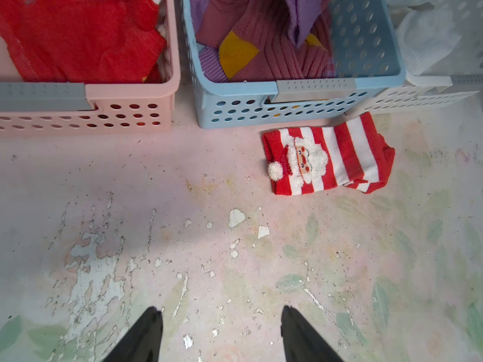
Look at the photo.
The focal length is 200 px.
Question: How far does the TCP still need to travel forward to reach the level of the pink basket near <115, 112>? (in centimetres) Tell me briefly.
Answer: 12.4 centimetres along the approach axis.

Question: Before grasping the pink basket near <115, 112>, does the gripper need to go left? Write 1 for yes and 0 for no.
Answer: 1

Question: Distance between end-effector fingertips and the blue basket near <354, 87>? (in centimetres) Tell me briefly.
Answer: 20.6 centimetres, roughly.

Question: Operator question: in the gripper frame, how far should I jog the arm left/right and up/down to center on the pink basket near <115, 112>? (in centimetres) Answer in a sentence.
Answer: It's 9.3 centimetres left and 6.7 centimetres up.

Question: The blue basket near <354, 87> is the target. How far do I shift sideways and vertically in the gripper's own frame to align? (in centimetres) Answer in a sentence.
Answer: It's 12.0 centimetres right and 8.5 centimetres up.

